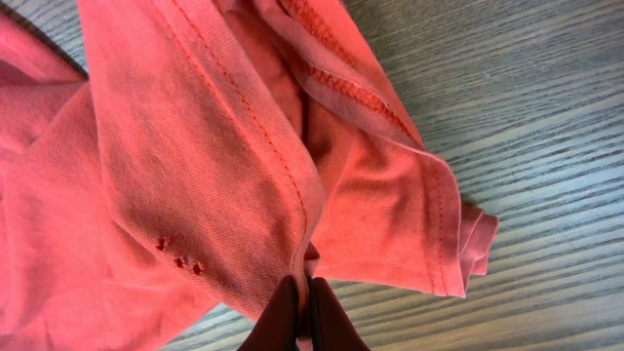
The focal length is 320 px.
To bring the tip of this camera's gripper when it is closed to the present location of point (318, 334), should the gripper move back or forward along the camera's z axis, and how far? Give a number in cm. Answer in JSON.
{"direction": "back", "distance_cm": 3.4}

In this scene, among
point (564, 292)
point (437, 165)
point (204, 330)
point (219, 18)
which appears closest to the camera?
point (219, 18)

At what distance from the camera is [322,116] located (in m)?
0.135

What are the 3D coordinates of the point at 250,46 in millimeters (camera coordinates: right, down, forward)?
(-24, -53, 130)

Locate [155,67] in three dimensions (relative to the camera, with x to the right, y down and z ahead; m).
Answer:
(-0.062, -0.043, 0.126)

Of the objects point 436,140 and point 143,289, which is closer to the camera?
point 436,140

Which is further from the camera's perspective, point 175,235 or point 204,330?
point 204,330

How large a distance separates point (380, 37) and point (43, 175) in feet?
0.576

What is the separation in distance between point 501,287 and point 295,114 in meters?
0.143

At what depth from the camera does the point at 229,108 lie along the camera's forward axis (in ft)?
0.402

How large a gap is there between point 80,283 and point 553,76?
10.59 inches

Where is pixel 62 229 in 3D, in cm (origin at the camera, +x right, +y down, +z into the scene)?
(-13.7, 3.1, 17.4)

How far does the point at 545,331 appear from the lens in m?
0.176

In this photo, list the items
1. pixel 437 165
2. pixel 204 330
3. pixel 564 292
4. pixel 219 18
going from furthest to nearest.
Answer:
pixel 204 330
pixel 564 292
pixel 437 165
pixel 219 18

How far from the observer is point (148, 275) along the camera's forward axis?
16.4 centimetres

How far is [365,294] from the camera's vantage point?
17.8 cm

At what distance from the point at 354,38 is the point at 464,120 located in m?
0.063

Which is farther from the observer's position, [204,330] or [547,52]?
[204,330]

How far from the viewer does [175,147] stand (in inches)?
5.13

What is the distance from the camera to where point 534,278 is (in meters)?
0.165

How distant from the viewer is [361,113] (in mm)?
125

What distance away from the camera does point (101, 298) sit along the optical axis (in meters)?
0.191

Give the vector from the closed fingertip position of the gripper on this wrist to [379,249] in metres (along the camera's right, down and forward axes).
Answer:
(0.035, 0.002, 0.062)

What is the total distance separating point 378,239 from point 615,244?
11.7 cm

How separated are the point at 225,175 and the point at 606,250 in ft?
0.618

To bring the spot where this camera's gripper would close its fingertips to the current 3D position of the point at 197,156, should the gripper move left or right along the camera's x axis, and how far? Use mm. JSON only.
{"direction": "left", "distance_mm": 45}

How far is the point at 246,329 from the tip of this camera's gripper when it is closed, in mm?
123
